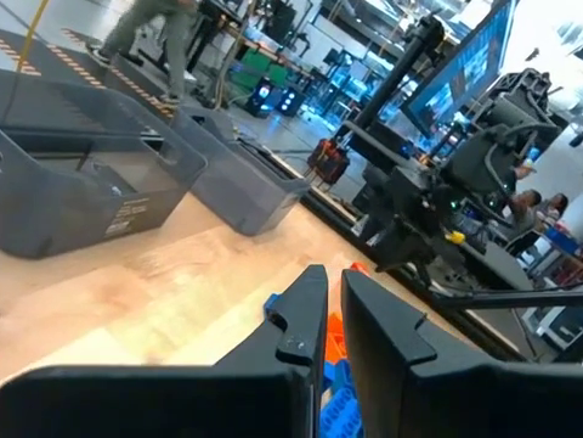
Operator: Operator question: is the bin at column 81, row 189 on the right of the gripper?
Robot: No.
Operator: How far do I shift left or right to line up with the blue block at column 340, row 415? Tell me briefly.
Robot: From here, 0.025 meters right.
Operator: Vertical offset of the blue block at column 340, row 415 w.r.t. gripper axis, gripper frame. Tell me briefly.
Robot: About 0.200 meters down.
Operator: How far to go forward till I'm level with the bin at column 81, row 189? Tell me briefly.
Robot: Approximately 0.166 meters.
Operator: How far should I advance the hand so its fingertips are level with the blue block at column 340, row 415? Tell me briefly.
Robot: That'd be 0.149 meters.
